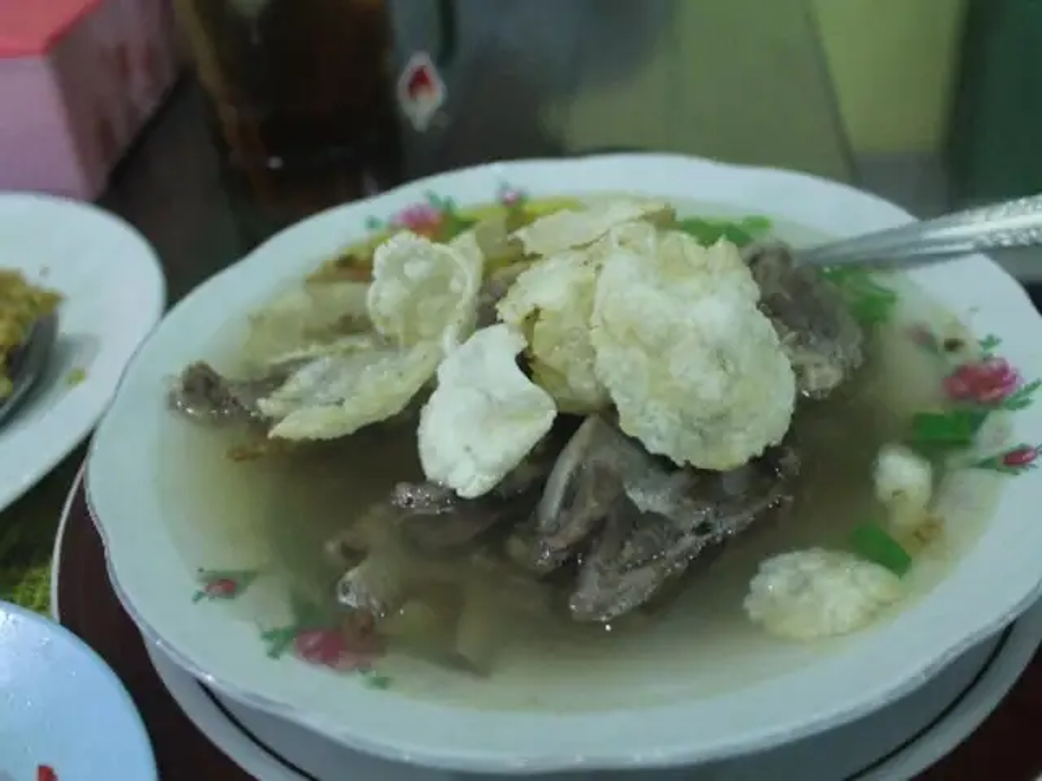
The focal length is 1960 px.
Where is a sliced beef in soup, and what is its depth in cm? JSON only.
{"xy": [642, 514], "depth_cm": 35.9}
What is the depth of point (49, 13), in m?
0.52
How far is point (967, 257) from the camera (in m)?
0.41
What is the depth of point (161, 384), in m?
0.41
